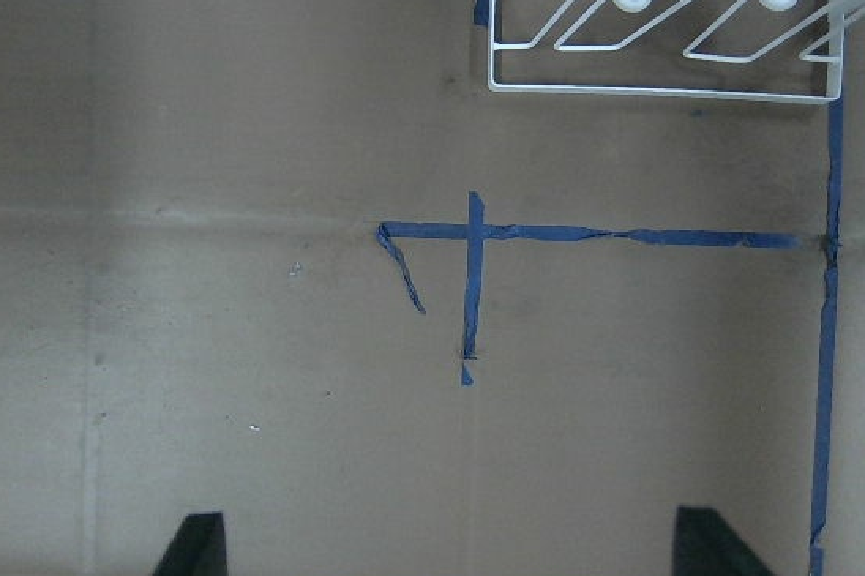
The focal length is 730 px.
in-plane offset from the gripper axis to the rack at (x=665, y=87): Right by 7 in; up by 5 in.
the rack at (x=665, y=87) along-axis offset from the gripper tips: 13 in.
